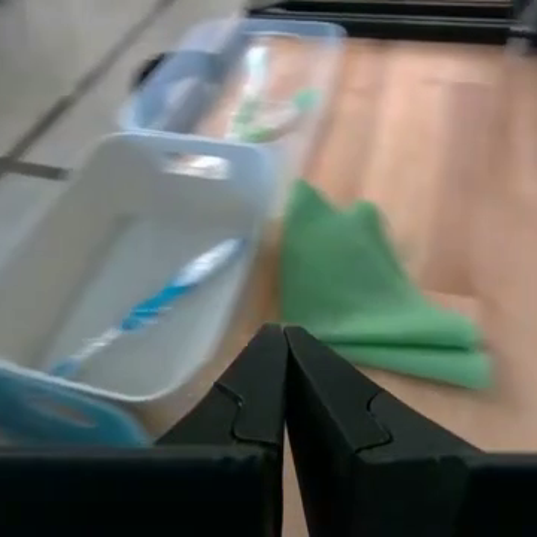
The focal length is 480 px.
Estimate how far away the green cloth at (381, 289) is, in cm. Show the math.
Physical span: about 13.0 cm
Edges: (281, 255), (470, 320)
Span in pixels = sqrt((470 - 281)^2 + (320 - 255)^2) = 200 px
Depth = focal length * physical span / span in pixels = 480 * 13.0 / 200 = 31.2 cm
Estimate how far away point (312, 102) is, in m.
0.476
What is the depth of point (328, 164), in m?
0.440
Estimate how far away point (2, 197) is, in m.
1.903
